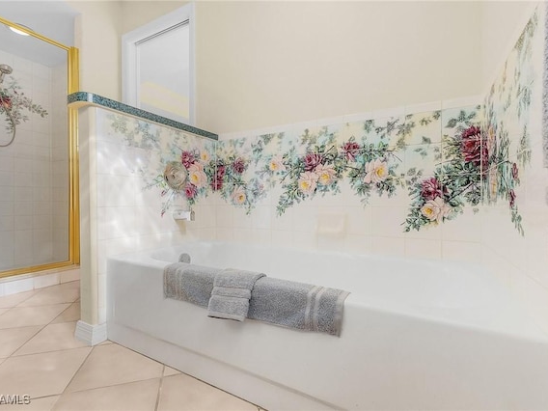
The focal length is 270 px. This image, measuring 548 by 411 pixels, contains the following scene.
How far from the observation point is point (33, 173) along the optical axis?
8.59 feet

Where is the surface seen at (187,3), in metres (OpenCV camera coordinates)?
(-0.76, -1.76, 2.37)

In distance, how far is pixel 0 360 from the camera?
1.30 meters

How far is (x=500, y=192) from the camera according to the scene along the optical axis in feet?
3.68

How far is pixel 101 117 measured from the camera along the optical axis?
58.5 inches

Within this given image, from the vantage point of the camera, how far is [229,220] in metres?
2.20

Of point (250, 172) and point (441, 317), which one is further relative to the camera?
point (250, 172)

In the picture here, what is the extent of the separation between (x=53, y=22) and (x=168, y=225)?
237 centimetres

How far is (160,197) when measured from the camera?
1828 mm

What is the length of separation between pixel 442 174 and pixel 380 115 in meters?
0.49

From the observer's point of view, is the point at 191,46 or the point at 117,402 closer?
the point at 117,402

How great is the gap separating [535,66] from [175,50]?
307cm

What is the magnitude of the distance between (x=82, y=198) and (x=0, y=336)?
0.94 metres

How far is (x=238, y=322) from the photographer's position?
106cm

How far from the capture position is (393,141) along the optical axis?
160cm

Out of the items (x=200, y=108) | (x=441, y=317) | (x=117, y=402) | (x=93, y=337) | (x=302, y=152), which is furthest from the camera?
(x=200, y=108)

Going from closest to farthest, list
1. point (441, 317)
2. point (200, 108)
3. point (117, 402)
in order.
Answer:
point (441, 317)
point (117, 402)
point (200, 108)

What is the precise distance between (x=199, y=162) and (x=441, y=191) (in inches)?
65.3

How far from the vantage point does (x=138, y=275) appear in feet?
4.56

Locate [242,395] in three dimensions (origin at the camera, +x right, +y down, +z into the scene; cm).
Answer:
(-12, 75, 107)

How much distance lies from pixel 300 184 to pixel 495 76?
1.12 m

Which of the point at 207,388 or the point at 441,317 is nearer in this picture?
the point at 441,317

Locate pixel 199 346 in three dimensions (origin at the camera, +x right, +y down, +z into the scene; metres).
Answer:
(-0.32, 0.61, 1.18)
